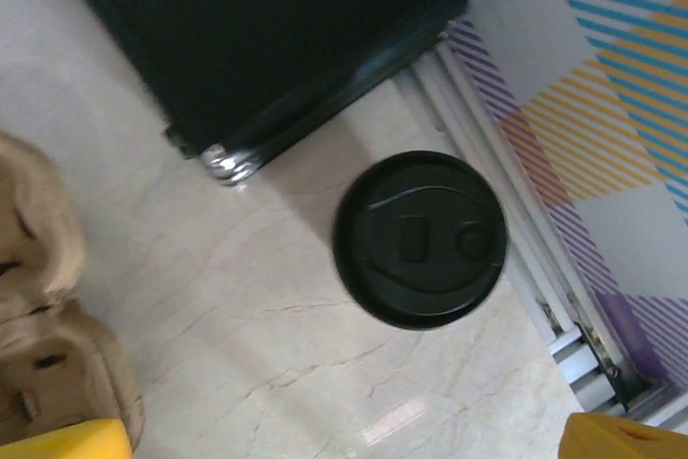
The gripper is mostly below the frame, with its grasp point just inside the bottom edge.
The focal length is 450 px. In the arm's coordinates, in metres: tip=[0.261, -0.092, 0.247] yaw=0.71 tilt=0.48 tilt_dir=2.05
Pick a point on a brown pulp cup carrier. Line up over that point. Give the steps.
Brown pulp cup carrier: pixel (55, 372)
Where the gripper would land: (304, 325)
Offset right in the image ≈ -0.161 m
Offset up in the image ≈ -0.024 m
Image right, in the arm's axes = (cos(yaw), sin(yaw)) = (cos(0.71), sin(0.71)) = (0.758, 0.652)
Image up, in the arm's axes = (-sin(yaw), cos(yaw)) = (-0.652, 0.758)
Move = offset right × image right + offset up × image up = -0.161 × (0.758, 0.652) + (-0.024) × (-0.652, 0.758) = (-0.106, -0.123) m
Goal = tip + move = (0.261, -0.092) + (-0.106, -0.123) = (0.155, -0.215) m
Length of the move = √((-0.106)² + (-0.123)²) = 0.162 m
Lined up before the move (within 0.02 m)? 0.162 ≥ 0.02, so no
